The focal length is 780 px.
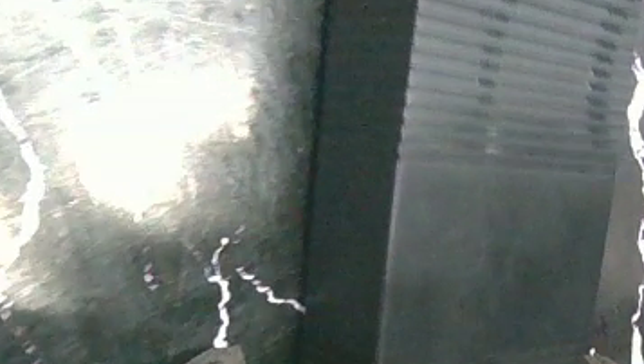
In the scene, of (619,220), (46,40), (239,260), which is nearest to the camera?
(46,40)

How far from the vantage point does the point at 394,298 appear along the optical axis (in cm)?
14.5

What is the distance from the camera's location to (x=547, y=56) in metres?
0.156

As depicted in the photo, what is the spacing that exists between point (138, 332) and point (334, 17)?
0.069m

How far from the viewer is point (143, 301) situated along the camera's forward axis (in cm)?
14.2

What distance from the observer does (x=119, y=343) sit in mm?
140

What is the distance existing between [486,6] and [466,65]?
1.1 cm

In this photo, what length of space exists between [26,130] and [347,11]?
6.0 centimetres

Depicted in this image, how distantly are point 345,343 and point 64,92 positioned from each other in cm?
6.7

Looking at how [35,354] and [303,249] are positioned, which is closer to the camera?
[35,354]

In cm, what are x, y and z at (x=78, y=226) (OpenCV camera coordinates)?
(-3.9, 0.8, 13.4)

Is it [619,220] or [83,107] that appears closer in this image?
[83,107]

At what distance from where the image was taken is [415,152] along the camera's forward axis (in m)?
0.142

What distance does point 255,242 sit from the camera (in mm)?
152

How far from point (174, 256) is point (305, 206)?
0.028m

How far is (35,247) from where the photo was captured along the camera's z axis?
0.428 ft

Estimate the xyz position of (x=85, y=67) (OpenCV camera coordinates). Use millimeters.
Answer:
(-37, -18, 132)

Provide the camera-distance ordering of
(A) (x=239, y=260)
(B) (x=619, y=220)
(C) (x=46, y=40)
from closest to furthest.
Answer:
1. (C) (x=46, y=40)
2. (A) (x=239, y=260)
3. (B) (x=619, y=220)

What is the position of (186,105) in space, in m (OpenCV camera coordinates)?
(-0.023, -0.013, 0.142)

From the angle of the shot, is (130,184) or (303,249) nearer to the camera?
(130,184)

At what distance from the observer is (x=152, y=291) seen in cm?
14.2

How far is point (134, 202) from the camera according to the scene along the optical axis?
0.138m
